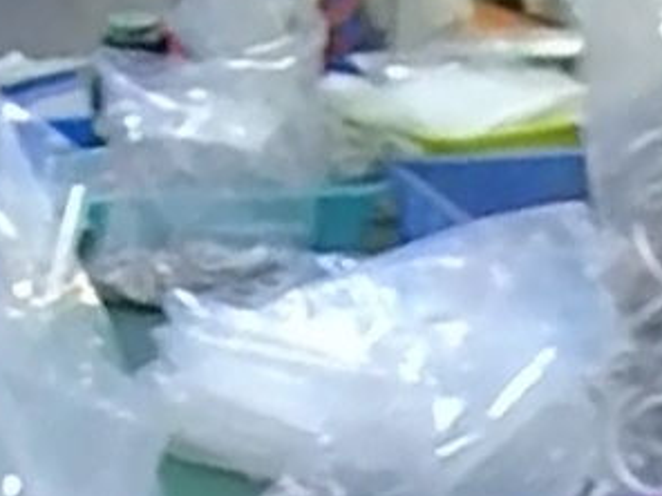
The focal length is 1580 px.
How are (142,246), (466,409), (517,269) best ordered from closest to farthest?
(466,409) → (517,269) → (142,246)

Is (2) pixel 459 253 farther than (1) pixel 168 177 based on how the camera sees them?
No

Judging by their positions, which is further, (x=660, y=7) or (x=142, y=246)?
(x=142, y=246)

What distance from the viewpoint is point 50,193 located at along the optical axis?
76.8 cm

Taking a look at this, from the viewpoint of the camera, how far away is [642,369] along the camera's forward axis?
0.738 meters

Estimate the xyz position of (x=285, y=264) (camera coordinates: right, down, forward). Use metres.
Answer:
(-0.034, 0.012, 1.175)

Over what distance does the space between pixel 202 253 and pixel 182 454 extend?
357 mm

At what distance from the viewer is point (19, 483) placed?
26.29 inches

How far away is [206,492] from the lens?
0.838 metres

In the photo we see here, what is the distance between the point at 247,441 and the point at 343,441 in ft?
0.240

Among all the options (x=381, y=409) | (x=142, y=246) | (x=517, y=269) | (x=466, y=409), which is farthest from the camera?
(x=142, y=246)

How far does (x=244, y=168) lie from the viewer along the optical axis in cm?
127.0

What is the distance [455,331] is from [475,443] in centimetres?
6.5

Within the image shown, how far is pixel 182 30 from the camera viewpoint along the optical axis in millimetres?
1424

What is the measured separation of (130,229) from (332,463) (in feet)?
1.547

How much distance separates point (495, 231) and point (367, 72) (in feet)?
1.946

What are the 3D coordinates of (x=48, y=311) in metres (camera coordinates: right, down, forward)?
(-0.134, 0.030, 0.760)

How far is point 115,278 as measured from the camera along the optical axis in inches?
47.65

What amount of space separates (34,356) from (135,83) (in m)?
0.573

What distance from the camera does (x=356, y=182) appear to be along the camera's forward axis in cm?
127.6

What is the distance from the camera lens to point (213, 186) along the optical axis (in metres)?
1.255

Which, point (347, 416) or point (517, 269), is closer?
point (347, 416)

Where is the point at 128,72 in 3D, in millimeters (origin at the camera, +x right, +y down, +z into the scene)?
(-164, -142, 1292)
